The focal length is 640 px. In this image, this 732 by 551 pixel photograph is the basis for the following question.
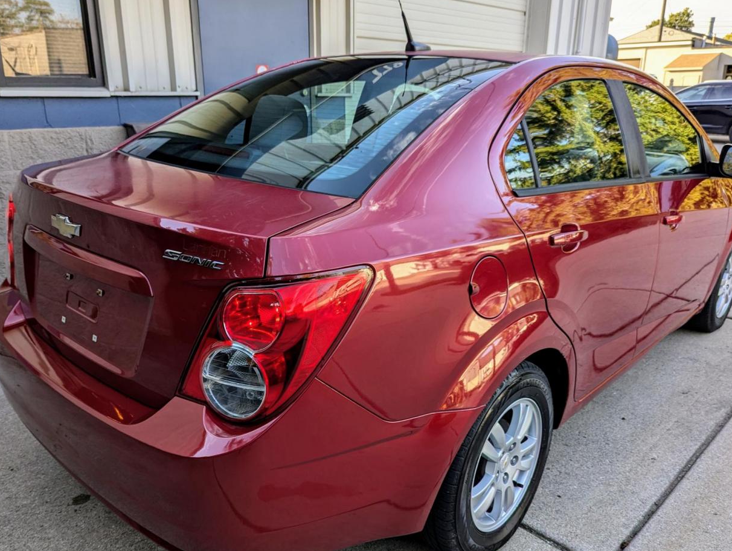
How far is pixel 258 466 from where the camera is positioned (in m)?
1.48

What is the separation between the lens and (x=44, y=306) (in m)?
2.05

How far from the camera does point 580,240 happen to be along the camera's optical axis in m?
2.26

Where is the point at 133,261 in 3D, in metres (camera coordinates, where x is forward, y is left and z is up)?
(1.65, 0.60, 0.03)

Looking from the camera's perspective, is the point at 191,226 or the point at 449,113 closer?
the point at 191,226

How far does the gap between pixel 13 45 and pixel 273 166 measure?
10.0ft

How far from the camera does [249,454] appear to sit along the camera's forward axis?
57.9 inches

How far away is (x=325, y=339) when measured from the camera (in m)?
1.50

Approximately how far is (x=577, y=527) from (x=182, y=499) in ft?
5.08

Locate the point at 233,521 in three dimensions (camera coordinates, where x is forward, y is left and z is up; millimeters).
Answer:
(1524, 319, -592)

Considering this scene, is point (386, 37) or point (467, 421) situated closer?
point (467, 421)

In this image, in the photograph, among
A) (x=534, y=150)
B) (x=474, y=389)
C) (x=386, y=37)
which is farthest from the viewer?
(x=386, y=37)

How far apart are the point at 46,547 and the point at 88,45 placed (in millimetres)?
3444

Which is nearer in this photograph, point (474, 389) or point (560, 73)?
point (474, 389)

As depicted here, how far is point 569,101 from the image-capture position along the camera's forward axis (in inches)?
97.4

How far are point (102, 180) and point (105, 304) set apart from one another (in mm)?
449

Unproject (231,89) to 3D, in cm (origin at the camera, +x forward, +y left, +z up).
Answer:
(284, 59, 81)

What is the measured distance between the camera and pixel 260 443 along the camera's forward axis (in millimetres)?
1471

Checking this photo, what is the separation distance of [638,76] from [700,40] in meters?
52.9

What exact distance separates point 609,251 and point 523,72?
744mm

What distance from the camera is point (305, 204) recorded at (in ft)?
5.55

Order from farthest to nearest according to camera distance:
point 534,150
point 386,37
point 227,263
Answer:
point 386,37
point 534,150
point 227,263

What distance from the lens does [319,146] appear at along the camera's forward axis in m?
2.06
